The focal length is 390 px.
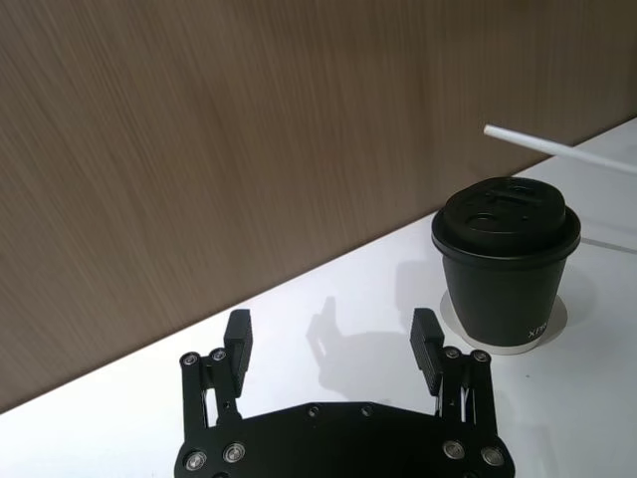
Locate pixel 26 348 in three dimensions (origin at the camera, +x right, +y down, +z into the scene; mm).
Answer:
(-247, 91, 328)

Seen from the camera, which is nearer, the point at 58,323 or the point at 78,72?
the point at 78,72

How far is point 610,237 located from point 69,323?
505 mm

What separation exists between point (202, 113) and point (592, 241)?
379 millimetres

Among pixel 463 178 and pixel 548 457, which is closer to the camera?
pixel 548 457

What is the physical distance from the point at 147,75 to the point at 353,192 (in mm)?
224

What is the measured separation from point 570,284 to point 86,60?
0.417 meters

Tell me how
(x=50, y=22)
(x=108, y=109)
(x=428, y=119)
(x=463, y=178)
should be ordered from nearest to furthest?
1. (x=50, y=22)
2. (x=108, y=109)
3. (x=428, y=119)
4. (x=463, y=178)

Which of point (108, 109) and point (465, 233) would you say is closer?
point (465, 233)

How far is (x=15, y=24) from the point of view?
250mm

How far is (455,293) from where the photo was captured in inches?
10.91

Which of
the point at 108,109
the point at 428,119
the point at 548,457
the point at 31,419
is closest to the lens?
the point at 548,457

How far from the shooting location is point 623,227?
382 mm

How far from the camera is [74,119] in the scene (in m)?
0.283

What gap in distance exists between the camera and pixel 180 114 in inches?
12.40

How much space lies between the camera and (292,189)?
38.7 centimetres

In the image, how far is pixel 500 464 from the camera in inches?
4.08

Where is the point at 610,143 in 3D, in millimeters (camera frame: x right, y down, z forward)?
(421, -140, 556)

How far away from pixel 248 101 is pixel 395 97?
156 millimetres

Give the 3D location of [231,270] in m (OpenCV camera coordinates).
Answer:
(-0.086, 0.029, 0.391)

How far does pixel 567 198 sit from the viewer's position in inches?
17.69

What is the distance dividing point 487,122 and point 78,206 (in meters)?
0.445

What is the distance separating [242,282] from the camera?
0.401 m
